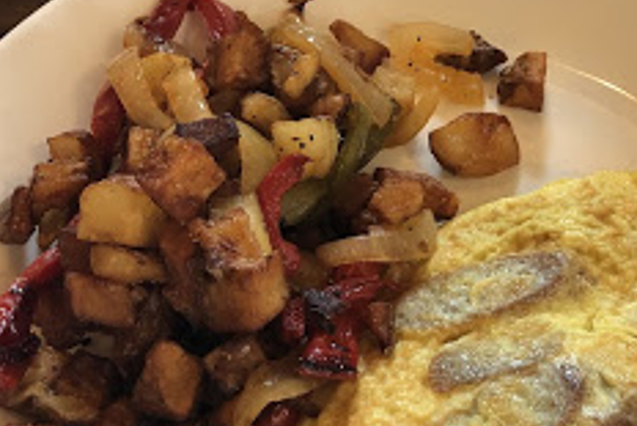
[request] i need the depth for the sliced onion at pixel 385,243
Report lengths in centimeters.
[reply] Roughly 44.5 centimeters.
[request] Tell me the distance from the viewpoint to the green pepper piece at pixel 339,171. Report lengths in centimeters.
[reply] Roughly 45.8 centimeters.
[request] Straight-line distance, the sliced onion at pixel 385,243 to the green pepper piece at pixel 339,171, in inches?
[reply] I'd say 1.0 inches.
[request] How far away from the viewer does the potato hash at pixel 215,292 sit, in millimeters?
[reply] Maybe 415 millimeters.
